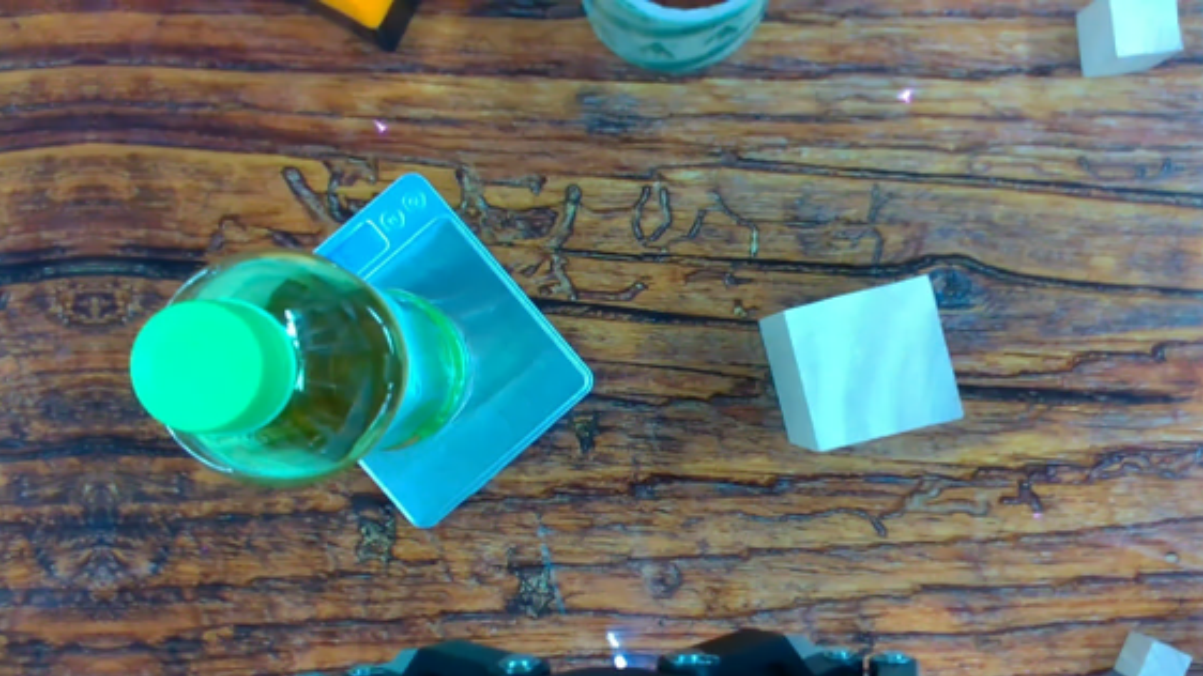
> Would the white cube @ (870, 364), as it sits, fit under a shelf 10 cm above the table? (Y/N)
Y
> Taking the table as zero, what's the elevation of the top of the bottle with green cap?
roughly 22.7 cm
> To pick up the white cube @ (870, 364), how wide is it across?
roughly 7.4 cm
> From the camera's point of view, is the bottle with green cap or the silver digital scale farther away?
the silver digital scale
